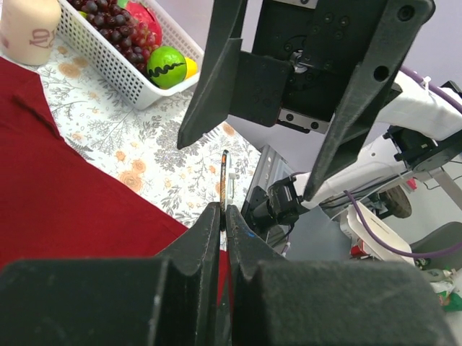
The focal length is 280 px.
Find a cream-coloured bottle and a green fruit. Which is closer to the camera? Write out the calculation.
Cream-coloured bottle: at (29, 21), depth: about 44.4 cm
Green fruit: at (167, 68), depth: about 56.2 cm
Compare the depths: 44.4 < 56.2
Closer to the camera: cream-coloured bottle
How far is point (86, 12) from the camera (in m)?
0.544
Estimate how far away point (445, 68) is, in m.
0.608
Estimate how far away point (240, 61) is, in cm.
20.9
